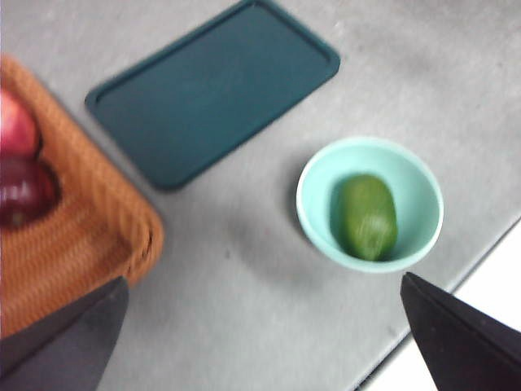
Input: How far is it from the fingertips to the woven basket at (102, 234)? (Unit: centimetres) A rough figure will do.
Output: 27 centimetres
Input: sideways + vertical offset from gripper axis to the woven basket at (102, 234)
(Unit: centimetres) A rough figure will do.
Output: left: 15 centimetres; down: 8 centimetres
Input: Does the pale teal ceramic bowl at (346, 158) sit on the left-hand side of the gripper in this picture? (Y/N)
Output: N
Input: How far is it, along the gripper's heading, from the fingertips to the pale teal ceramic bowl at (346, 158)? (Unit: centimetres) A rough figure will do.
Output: 23 centimetres
